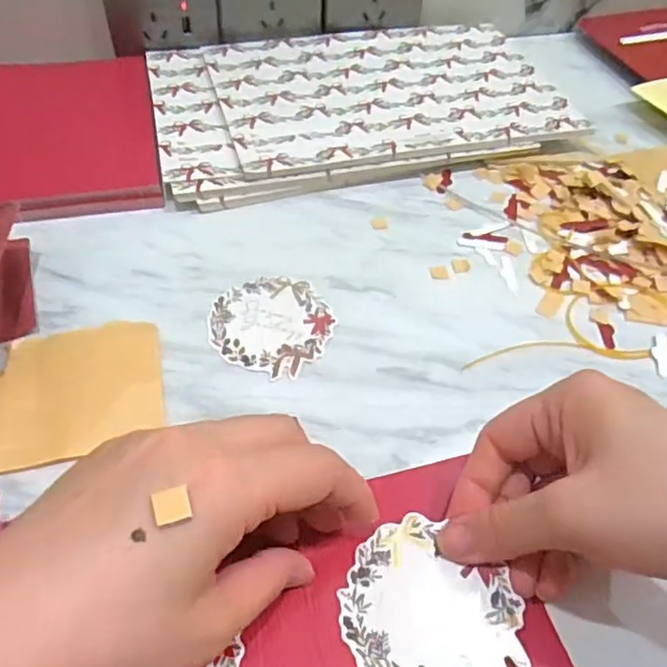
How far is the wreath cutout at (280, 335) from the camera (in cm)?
35.0
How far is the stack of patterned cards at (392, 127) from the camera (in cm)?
47.1
